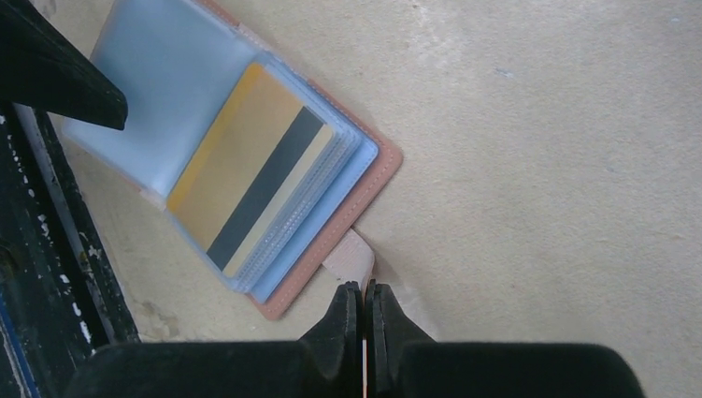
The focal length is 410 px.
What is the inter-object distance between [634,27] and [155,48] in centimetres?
19.7

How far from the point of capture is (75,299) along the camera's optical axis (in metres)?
0.255

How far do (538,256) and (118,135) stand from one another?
20.0 cm

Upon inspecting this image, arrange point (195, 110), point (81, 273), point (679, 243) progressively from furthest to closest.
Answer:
point (81, 273) → point (195, 110) → point (679, 243)

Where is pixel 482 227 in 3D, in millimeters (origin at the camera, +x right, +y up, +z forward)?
(55, -12, 165)

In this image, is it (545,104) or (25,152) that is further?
(25,152)

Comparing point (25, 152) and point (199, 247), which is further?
point (25, 152)

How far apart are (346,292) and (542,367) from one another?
100 millimetres

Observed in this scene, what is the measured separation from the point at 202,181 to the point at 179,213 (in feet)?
0.072

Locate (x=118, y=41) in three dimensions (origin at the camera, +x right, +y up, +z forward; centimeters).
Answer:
(-10.5, 7.1, 18.8)

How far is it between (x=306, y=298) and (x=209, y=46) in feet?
0.408

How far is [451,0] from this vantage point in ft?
0.540

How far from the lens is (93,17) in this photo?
236 mm

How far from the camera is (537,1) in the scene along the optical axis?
15.3 cm

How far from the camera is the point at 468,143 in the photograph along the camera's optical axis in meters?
0.165

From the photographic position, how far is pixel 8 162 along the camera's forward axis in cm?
26.7

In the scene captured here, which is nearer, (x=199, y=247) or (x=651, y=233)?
(x=651, y=233)

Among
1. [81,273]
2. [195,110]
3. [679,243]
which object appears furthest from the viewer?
[81,273]

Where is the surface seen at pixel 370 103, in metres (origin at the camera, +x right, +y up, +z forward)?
(0.009, 0.042, 0.180)

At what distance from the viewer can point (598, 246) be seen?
15.0 centimetres

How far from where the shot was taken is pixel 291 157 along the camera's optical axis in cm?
17.5

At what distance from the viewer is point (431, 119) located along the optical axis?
170 mm

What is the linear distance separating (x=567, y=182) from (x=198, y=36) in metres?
0.169
